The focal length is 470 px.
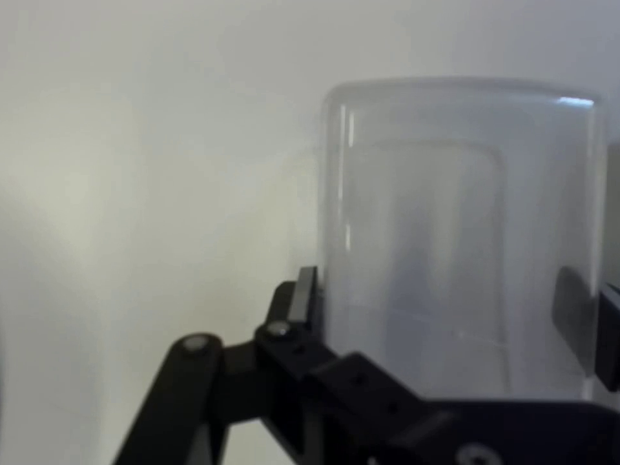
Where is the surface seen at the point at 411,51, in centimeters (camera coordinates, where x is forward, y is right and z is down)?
(20.0, 4.4, -7.7)

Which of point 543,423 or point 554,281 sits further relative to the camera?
point 554,281

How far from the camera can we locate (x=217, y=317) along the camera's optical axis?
22.0 cm

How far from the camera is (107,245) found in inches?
8.98

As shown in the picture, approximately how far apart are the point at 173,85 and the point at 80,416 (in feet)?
0.530

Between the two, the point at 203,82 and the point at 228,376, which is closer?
the point at 228,376

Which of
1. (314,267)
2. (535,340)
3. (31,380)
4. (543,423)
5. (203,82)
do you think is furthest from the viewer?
(31,380)

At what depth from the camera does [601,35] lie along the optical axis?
0.186 m

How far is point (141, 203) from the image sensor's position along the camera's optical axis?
0.735 feet

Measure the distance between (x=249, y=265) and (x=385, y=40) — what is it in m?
0.115

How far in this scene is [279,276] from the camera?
0.702 ft

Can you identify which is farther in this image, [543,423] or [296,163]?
[296,163]

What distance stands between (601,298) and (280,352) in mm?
93

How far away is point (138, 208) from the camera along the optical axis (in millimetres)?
224

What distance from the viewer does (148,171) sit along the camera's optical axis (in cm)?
22.3

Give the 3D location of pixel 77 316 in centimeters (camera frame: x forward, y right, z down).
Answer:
(23.3, -10.8, 4.0)

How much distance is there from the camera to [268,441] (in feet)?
0.719

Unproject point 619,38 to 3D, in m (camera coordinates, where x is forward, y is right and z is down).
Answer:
(0.185, 0.127, -0.080)

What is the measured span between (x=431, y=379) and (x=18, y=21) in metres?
0.248

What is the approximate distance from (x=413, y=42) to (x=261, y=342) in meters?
0.147

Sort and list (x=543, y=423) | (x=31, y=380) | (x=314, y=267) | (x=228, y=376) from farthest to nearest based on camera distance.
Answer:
(x=31, y=380) > (x=314, y=267) > (x=228, y=376) > (x=543, y=423)

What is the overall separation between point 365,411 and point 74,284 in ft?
0.624

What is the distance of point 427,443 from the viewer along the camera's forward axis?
0.074 meters
